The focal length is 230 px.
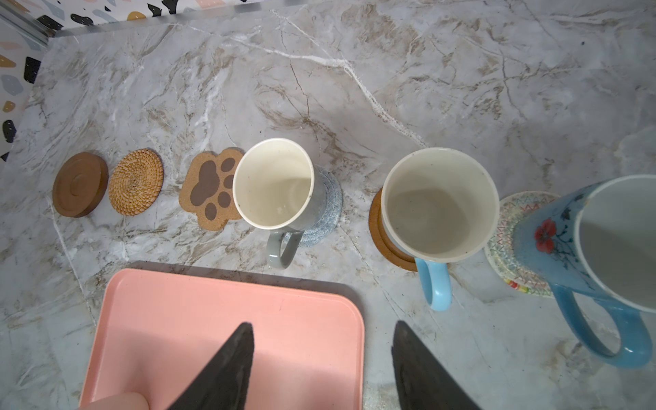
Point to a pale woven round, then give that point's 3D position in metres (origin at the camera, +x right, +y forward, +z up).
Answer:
(507, 227), at (0.202, 0.252, -0.025)

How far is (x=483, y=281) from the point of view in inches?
9.95

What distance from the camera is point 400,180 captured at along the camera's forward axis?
0.208 metres

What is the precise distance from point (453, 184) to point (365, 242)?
0.390 feet

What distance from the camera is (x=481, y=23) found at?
0.312 metres

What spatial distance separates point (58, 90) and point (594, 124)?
0.898m

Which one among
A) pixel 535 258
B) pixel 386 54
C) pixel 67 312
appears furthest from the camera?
pixel 67 312

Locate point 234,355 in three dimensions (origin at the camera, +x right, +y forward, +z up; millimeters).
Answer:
(-29, 75, -46)

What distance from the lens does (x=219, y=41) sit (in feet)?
1.348

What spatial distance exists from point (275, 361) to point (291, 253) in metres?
0.136

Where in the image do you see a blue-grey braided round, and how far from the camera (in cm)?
(328, 214), 29.9 cm

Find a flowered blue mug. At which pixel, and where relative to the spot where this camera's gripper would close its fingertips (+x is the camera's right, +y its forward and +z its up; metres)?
(554, 241), offset (0.172, 0.076, 0.024)

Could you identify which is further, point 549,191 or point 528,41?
point 528,41

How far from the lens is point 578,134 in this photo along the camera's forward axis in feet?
0.854

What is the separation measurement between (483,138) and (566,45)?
0.147 meters

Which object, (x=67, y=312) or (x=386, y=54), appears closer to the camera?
(x=386, y=54)

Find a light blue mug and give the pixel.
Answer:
[440, 202]

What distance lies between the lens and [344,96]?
33.5 centimetres

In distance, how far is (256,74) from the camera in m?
0.378

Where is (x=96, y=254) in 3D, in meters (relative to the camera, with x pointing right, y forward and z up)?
(-0.370, 0.376, -0.078)

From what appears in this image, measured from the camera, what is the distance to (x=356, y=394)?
0.827 ft
